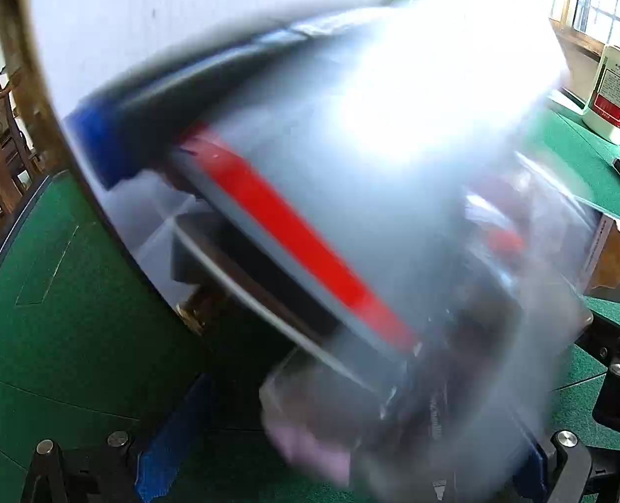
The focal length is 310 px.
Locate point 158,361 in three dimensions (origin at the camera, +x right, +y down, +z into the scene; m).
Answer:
(-0.074, 0.050, 0.125)

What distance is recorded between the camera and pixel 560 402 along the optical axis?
91 mm

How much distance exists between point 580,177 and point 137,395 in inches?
14.89

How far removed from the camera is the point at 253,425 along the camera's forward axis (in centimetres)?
10.6

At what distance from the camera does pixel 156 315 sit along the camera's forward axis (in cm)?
14.1

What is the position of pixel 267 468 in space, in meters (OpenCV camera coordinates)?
(-0.019, 0.083, 0.095)

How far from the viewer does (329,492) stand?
0.285 ft

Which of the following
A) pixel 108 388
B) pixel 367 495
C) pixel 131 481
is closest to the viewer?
pixel 131 481

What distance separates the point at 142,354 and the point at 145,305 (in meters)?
0.028

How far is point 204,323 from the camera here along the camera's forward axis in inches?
5.36

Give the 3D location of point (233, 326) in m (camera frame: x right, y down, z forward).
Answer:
(-0.036, 0.034, 0.134)

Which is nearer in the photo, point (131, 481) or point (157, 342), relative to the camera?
point (131, 481)

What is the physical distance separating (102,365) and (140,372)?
0.028 m

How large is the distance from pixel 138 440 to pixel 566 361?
18.1 cm

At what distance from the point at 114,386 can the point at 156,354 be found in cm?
3.1

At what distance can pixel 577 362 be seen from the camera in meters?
0.101

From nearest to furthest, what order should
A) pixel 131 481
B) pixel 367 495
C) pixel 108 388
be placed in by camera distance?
pixel 131 481 → pixel 367 495 → pixel 108 388

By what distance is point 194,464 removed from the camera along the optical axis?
9.6 cm

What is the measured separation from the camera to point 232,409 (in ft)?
0.362

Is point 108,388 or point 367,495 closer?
point 367,495

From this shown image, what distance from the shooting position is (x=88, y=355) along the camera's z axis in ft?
0.415

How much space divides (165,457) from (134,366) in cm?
7.4
